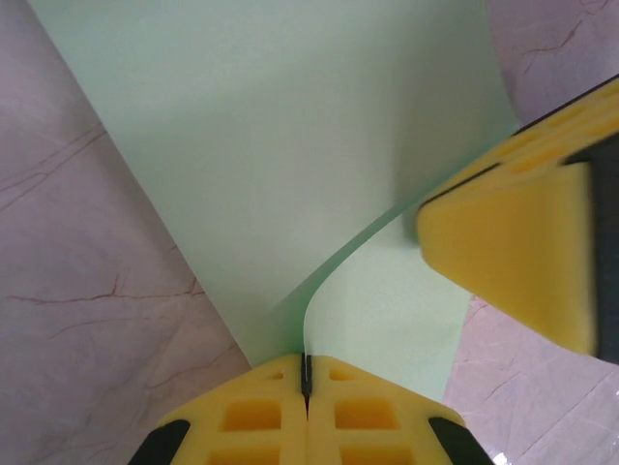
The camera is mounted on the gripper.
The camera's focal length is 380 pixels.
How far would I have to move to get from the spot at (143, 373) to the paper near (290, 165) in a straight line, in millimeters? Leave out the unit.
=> 54
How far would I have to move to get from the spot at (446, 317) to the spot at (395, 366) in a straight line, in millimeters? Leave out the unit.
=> 22
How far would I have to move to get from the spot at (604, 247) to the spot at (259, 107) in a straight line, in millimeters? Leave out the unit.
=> 67
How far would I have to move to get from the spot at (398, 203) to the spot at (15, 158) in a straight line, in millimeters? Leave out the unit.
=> 82
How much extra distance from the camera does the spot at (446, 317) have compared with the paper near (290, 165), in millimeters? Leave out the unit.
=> 29
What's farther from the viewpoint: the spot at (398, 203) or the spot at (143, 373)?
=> spot at (398, 203)
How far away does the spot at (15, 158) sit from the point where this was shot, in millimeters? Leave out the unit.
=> 63
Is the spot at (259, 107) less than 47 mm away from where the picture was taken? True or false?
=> False
